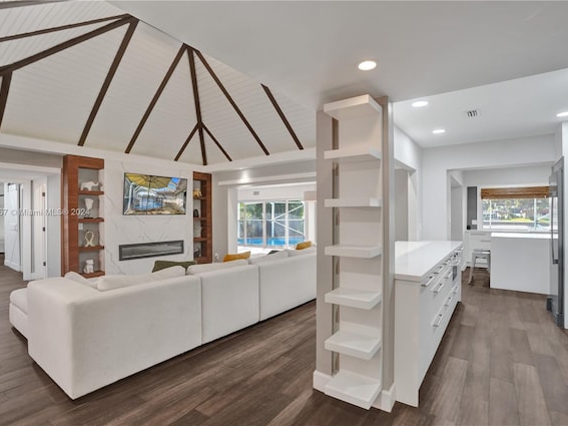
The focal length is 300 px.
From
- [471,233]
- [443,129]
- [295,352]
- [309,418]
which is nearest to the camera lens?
[309,418]

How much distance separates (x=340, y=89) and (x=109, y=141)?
5.05 m

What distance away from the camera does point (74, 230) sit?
17.1 ft

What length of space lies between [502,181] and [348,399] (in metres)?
7.04

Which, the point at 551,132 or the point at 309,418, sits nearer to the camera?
the point at 309,418

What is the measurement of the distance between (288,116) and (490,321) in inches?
163

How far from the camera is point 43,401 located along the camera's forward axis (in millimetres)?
2179

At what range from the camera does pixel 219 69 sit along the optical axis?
4.49 metres

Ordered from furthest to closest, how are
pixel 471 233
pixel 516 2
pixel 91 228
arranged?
pixel 471 233 → pixel 91 228 → pixel 516 2

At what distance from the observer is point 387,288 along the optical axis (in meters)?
2.19

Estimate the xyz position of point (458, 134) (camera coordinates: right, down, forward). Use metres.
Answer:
(2.52, -1.13, 4.33)

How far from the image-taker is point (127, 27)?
366 centimetres

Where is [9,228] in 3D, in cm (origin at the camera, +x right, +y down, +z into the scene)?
(-743, 41, 803)

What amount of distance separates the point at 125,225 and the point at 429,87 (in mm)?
5707

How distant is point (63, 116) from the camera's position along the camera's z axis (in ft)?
15.3

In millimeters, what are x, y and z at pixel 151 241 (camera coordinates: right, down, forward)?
(-2777, 588, 6242)

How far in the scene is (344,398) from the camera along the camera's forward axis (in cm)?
209

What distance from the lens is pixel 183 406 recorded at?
6.99 ft

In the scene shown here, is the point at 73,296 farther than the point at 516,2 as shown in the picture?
Yes

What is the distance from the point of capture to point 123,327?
7.94 feet

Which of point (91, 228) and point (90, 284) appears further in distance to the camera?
point (91, 228)

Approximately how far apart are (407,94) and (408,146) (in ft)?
7.57

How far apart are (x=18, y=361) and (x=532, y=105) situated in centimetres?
577
